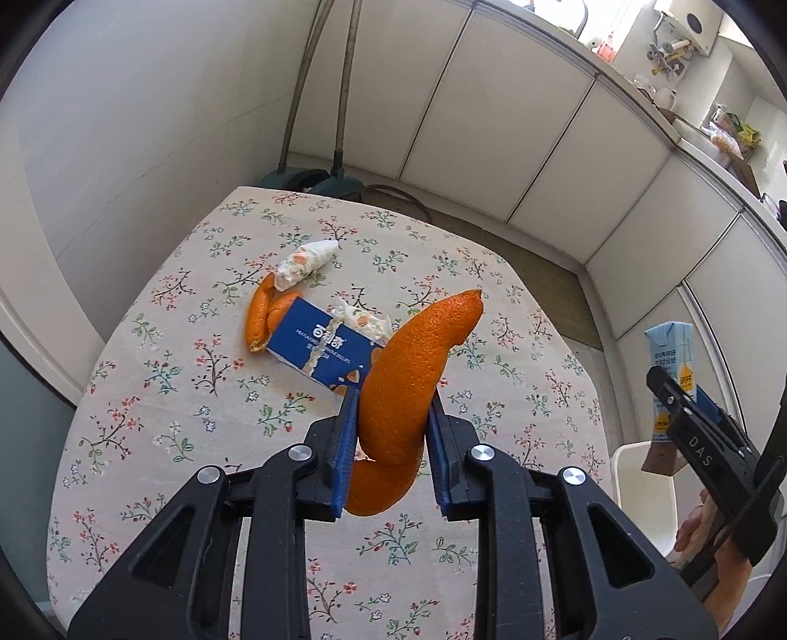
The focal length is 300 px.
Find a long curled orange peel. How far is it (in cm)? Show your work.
Location: (408, 374)
Endpoints: (364, 381), (429, 407)
Size in the image = sqrt((429 - 364)^2 + (407 - 381)^2) = 70 px
True size: about 2.6 cm
Depth = focal length * true size / size in the image = 300 * 2.6 / 70 = 11.1 cm
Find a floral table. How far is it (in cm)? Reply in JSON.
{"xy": [197, 394], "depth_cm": 21.5}
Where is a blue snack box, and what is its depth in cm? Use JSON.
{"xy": [325, 347], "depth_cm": 25.4}
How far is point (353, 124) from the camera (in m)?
0.765
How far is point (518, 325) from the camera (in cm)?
39.8
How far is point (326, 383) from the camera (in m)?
0.247
